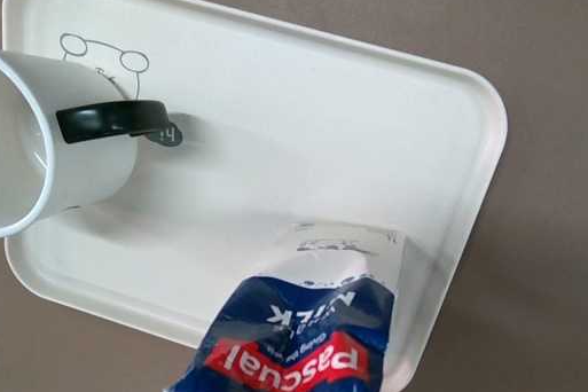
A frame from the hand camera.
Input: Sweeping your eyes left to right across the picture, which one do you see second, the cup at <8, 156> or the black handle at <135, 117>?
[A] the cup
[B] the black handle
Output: B
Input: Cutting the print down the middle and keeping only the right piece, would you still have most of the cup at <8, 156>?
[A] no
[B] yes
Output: A
